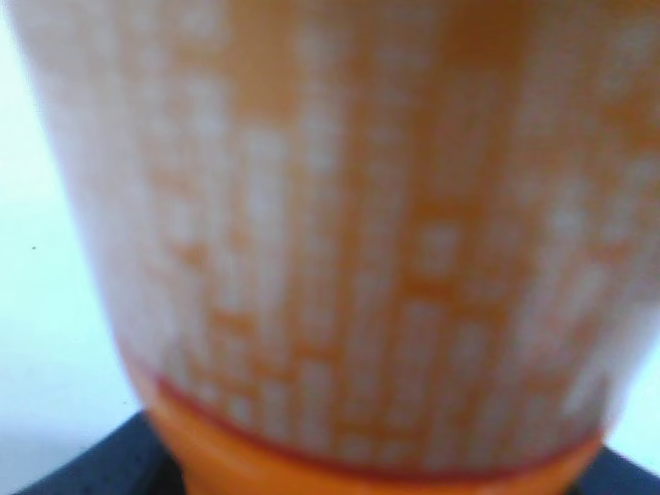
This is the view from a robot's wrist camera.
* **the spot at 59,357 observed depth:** 0.200 m
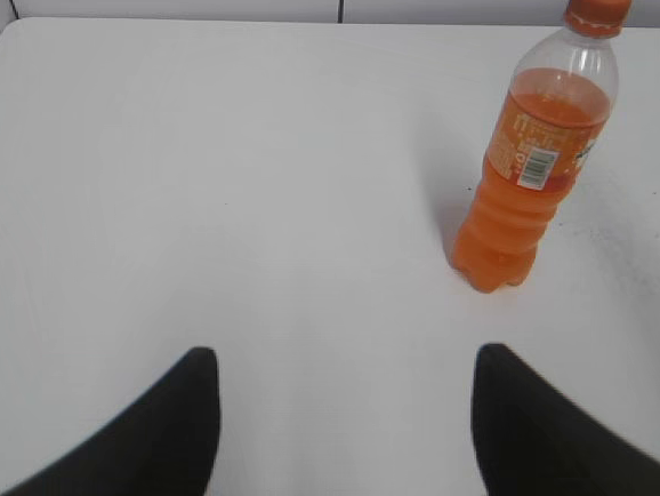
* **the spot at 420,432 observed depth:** 0.318 m
